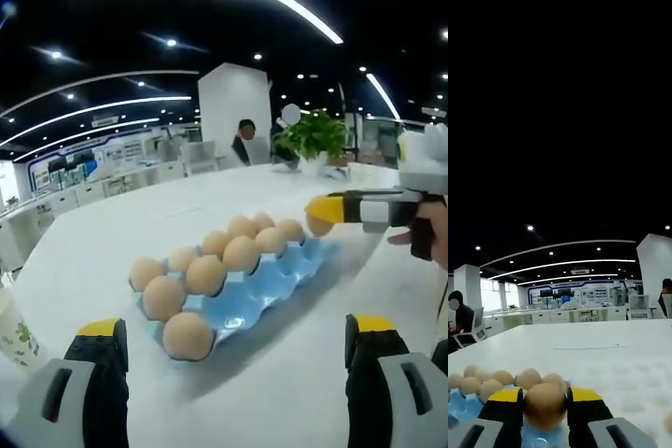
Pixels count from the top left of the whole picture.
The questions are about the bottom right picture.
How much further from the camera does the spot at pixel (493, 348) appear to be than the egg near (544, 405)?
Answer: Roughly 0.44 m.
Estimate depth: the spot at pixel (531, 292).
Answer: About 5.48 m.
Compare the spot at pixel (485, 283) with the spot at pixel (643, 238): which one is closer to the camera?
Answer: The spot at pixel (643, 238) is in front.
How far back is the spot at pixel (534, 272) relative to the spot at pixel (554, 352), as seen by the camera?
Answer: Just about 4.58 m.
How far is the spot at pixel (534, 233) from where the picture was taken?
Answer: 2.72 m or so.
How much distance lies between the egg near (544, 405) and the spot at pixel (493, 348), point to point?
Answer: I'd say 0.52 m.
